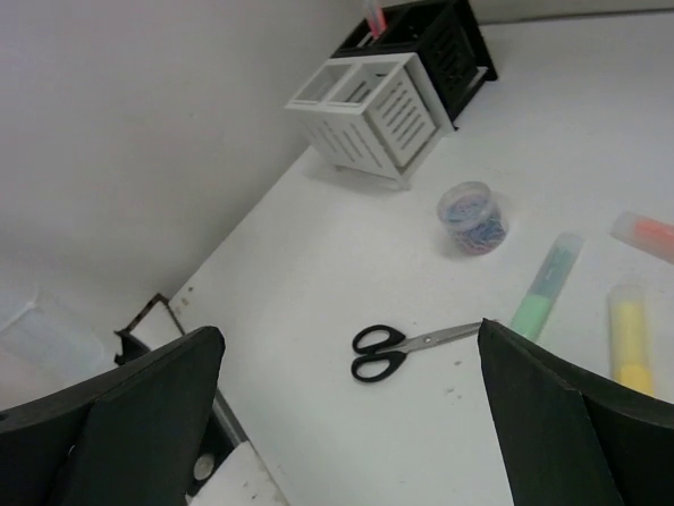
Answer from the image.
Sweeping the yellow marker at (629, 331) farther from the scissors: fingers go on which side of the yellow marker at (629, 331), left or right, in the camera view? left
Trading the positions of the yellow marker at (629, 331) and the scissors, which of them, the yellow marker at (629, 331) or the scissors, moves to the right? the scissors
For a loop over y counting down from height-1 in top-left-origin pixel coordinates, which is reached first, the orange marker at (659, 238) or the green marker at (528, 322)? the green marker
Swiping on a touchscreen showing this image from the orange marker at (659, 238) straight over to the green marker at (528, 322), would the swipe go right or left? left
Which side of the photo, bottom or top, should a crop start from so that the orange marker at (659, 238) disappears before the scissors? top
